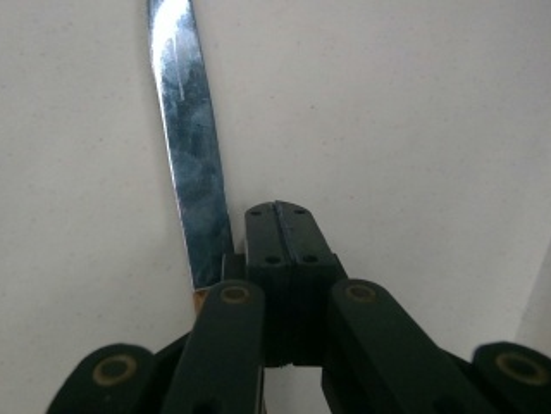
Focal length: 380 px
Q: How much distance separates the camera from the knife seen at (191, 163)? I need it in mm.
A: Roughly 109 millimetres from the viewpoint.
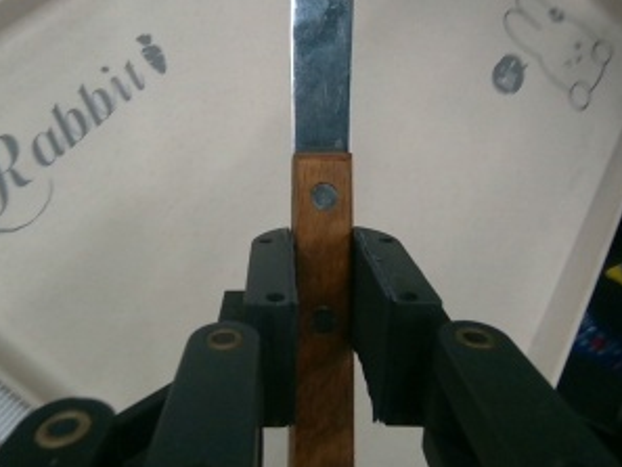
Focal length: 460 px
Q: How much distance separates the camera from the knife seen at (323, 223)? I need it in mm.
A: Roughly 90 millimetres from the viewpoint.
